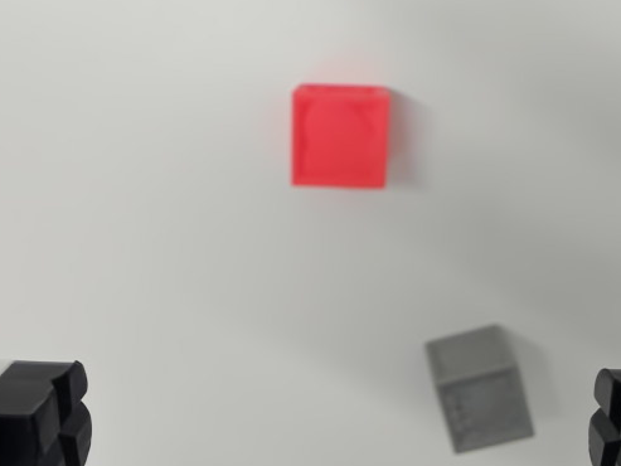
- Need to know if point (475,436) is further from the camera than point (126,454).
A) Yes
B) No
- B
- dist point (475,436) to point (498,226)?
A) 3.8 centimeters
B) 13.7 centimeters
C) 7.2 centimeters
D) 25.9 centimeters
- B
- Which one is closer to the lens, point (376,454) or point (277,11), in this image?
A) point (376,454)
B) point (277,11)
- B
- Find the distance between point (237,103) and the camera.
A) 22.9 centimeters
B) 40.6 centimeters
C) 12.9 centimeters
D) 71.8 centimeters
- B
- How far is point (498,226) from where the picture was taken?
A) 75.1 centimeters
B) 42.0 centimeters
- B
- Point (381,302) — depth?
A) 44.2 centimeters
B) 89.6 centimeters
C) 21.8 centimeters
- A
